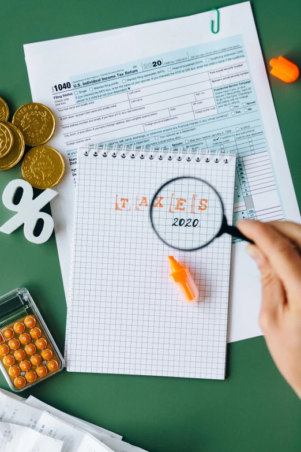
1. How far is the spiral wire binding located at (152, 152) located from the orange highlighter marker located at (183, 282) in cm?
12.2
2. How far is the magnifying glass located at (189, 214) located from the gold chocolate coin located at (35, 123) in cm?
16.4
3. Looking at the picture, what's the actual width of the spiral notepad in cm?
14.7
4. From this photo, how wide is the magnifying glass in cm?
6.7
5. Need to know how long the spiral notepad is before moving on. (Unit: cm)
20.9
6. Which is bigger, the spiral wire binding located at (152, 152) or the orange highlighter marker?
spiral wire binding
